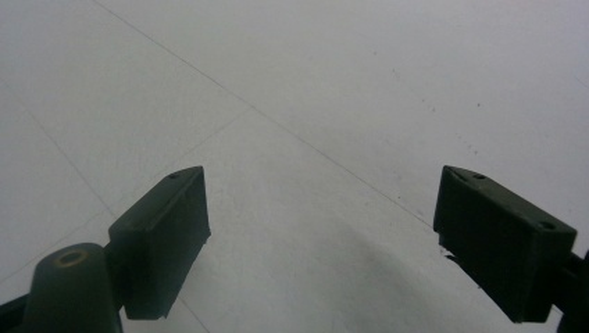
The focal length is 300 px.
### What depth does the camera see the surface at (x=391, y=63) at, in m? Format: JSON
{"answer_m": 0.208}

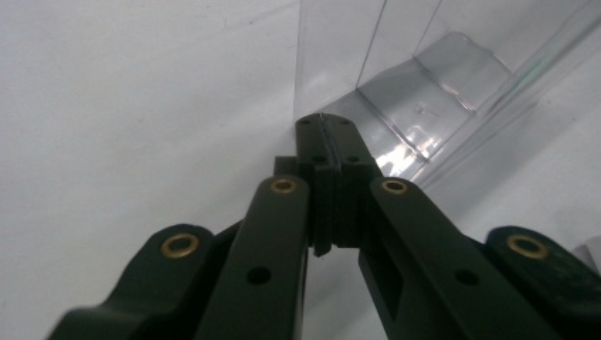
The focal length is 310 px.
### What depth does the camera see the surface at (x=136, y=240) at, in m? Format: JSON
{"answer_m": 0.117}

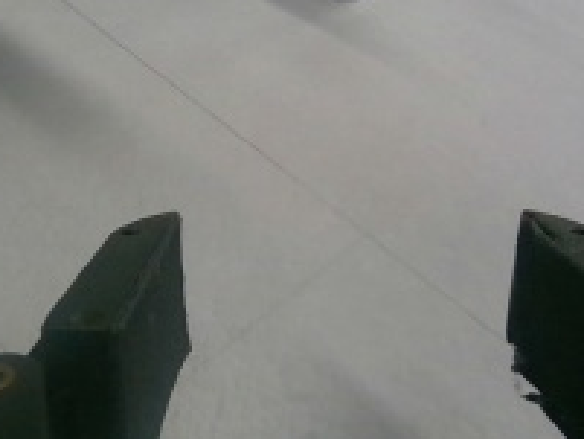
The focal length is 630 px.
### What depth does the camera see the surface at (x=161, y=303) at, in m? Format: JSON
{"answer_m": 0.086}

